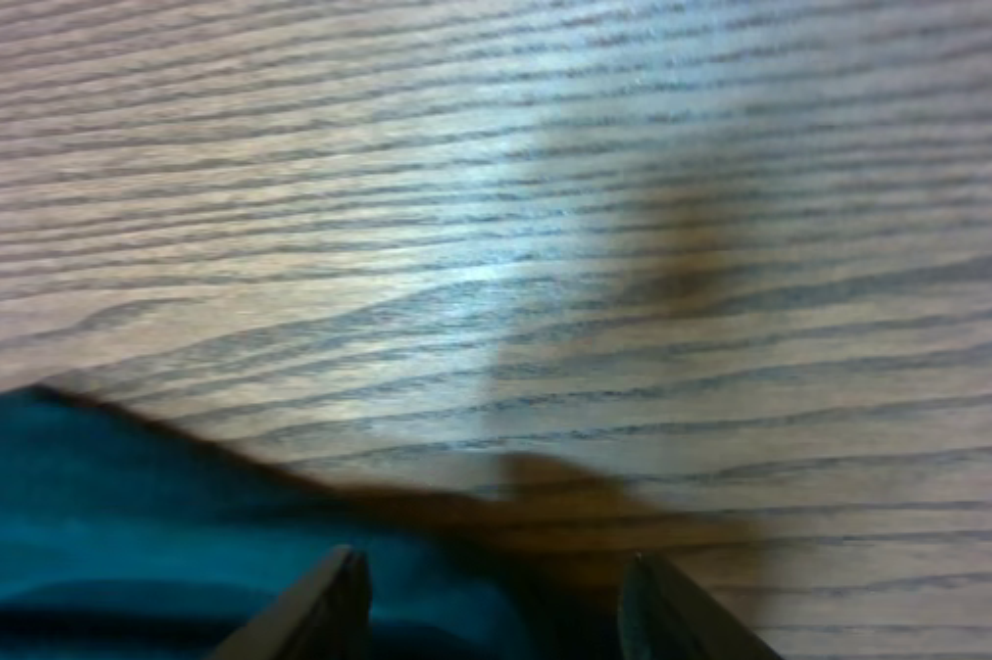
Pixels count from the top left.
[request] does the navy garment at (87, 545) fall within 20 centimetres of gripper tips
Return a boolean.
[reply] True
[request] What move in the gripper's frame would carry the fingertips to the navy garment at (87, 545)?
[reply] Left: 10.6 centimetres, then down: 4.3 centimetres, then forward: 5.6 centimetres
